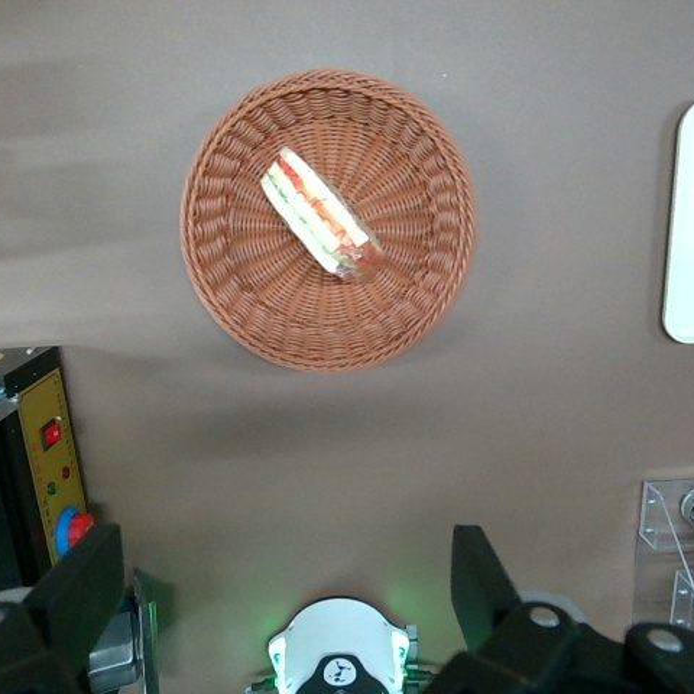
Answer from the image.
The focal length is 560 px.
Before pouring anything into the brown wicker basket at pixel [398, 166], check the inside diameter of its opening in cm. 27.5 cm.
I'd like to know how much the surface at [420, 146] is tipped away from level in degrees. 62 degrees.
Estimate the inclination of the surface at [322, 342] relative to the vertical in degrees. 43 degrees.
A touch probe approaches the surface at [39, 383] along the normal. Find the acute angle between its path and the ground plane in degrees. 2 degrees.
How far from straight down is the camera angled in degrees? 15 degrees.
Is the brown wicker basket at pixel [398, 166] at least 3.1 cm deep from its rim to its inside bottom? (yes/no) Yes.
